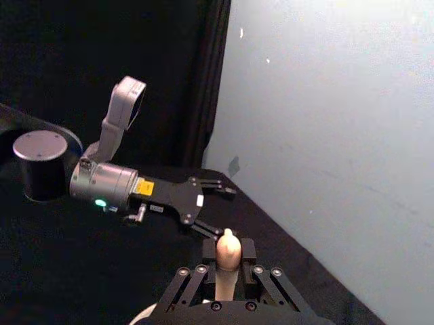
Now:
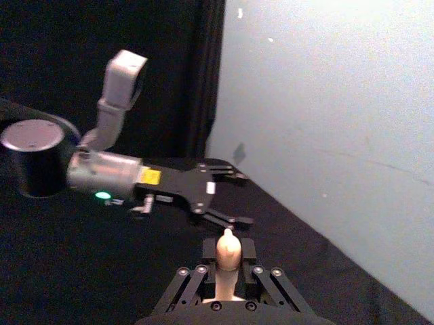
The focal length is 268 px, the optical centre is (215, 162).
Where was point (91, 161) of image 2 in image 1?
[92, 171]
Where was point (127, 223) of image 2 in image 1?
[120, 229]
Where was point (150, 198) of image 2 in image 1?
[144, 208]
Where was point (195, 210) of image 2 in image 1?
[184, 221]
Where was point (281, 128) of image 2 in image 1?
[274, 145]
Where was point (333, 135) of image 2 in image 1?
[321, 155]
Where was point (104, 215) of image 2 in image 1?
[99, 220]
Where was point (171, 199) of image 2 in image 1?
[162, 209]
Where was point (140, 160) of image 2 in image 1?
[135, 171]
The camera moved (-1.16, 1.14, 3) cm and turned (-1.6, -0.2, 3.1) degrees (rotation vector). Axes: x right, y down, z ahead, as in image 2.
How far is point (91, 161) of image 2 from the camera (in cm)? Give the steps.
Same point in image 1: (92, 171)
Lens distortion: small
Corrected for the turn = (92, 171) rotated by (1.6, 0.2, -3.1) degrees = (94, 170)
Parallax in y = 170 - 161 = 9 px, too small to triangulate
Depth ~ 30.7 cm
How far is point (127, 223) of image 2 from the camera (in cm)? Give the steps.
Same point in image 1: (120, 229)
Lens distortion: small
Corrected for the turn = (120, 229) rotated by (1.6, 0.2, -3.1) degrees = (125, 226)
Parallax in y = 226 - 223 = 3 px, too small to triangulate
Depth ~ 48.1 cm
